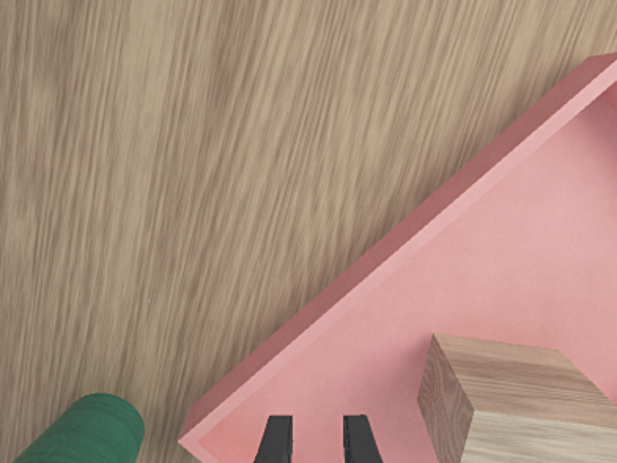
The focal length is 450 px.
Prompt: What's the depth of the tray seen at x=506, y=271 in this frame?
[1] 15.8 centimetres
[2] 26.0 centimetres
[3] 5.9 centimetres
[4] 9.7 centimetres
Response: [2]

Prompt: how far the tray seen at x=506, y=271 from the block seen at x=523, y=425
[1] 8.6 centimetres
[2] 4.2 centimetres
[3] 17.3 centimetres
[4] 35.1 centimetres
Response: [1]

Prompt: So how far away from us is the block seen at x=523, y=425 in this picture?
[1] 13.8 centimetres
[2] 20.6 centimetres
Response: [2]

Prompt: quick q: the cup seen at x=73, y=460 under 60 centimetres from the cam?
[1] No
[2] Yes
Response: [2]

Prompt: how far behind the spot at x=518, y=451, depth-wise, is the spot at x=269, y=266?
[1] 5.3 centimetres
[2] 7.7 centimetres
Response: [1]

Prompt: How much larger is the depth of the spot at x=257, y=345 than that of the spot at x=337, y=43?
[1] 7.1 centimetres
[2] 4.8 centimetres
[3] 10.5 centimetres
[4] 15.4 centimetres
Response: [2]

